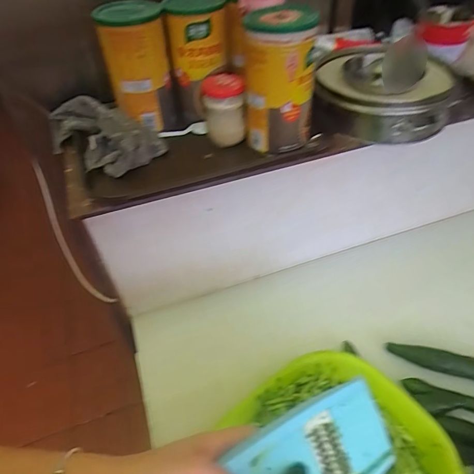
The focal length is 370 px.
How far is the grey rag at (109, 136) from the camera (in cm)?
61.9
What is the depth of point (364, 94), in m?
0.586
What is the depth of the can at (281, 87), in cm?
54.1
